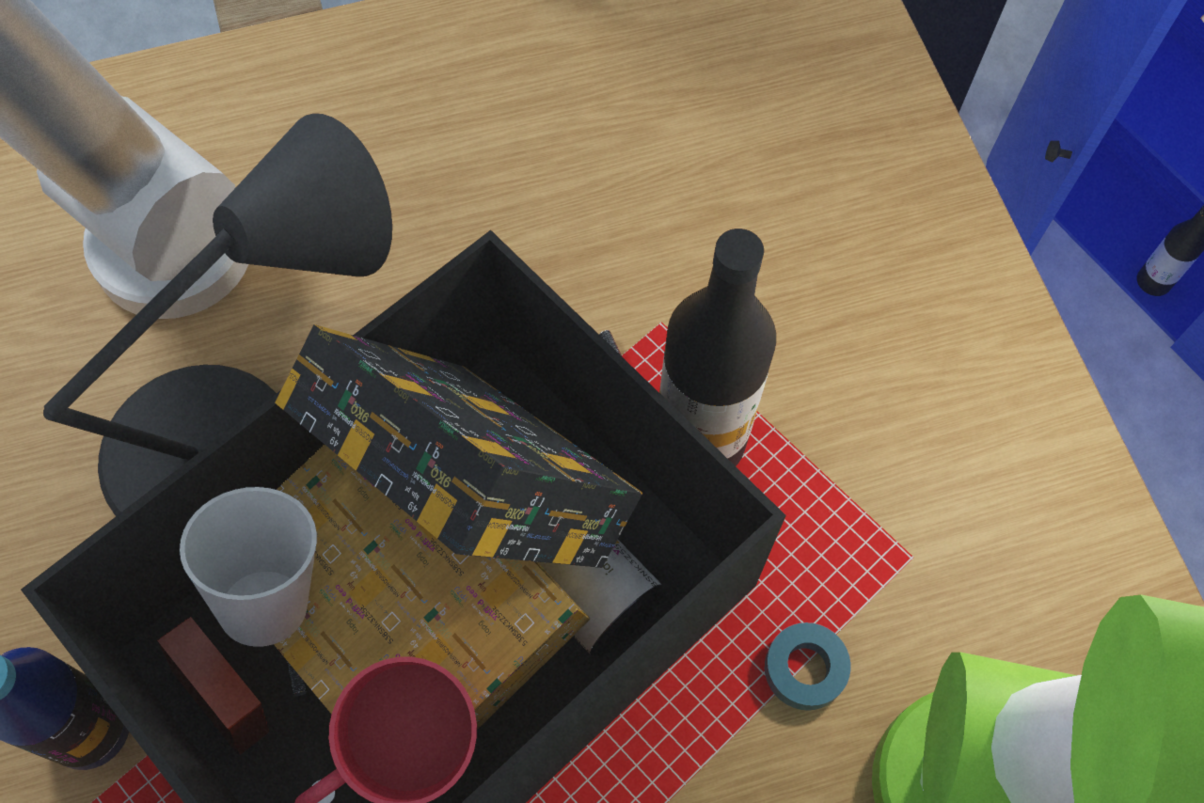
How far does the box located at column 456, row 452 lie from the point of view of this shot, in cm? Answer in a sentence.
The distance between the lens and the box located at column 456, row 452 is 77.6 cm.
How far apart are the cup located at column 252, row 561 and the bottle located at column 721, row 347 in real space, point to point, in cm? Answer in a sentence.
The cup located at column 252, row 561 and the bottle located at column 721, row 347 are 35.7 cm apart.
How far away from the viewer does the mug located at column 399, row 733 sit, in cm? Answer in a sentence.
From the lens, the mug located at column 399, row 733 is about 85.3 cm away.
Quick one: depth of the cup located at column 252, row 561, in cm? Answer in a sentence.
From the lens, the cup located at column 252, row 561 is about 89.7 cm away.
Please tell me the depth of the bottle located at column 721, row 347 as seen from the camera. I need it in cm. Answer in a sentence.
The depth at the bottle located at column 721, row 347 is 85.4 cm.
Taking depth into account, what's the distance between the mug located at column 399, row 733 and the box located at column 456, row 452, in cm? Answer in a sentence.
A straight line from the mug located at column 399, row 733 to the box located at column 456, row 452 would be 21.0 cm long.
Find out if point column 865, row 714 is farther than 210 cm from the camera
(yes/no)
No
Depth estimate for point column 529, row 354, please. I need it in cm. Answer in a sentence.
Point column 529, row 354 appears at a camera distance of 105.6 cm.
